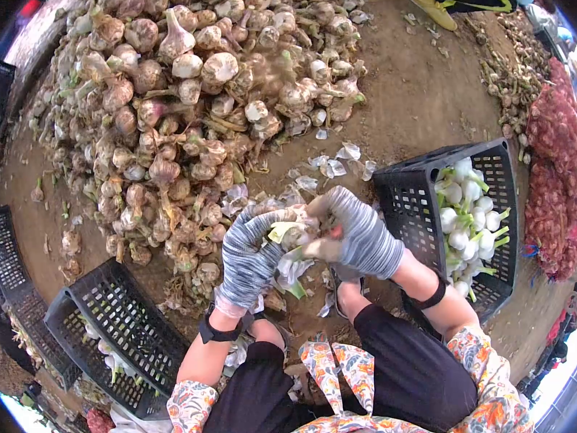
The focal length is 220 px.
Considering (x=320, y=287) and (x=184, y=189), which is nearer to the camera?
(x=184, y=189)

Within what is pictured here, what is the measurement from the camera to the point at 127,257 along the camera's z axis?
504 millimetres

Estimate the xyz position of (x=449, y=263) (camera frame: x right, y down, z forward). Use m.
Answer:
(0.384, 0.112, 0.423)

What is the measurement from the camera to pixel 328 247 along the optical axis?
0.821 ft

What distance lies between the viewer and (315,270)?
55.4 centimetres

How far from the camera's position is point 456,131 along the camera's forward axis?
1.692ft

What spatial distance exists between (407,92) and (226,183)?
22.08 inches

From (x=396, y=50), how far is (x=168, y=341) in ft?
3.60

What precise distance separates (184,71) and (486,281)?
34.52 inches

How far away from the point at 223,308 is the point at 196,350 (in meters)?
0.10

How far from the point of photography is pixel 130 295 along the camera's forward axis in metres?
0.47

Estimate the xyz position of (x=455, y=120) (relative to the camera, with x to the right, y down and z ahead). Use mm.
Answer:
(540, -313, 518)

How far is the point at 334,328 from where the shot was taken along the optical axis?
1.895ft

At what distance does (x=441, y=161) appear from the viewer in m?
0.29

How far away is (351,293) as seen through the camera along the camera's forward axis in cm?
47.1

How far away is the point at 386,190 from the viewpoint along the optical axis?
1.580 ft

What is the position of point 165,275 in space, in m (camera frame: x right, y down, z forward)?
(-0.339, 0.162, 0.532)

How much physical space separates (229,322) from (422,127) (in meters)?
0.66

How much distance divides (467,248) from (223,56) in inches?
23.69
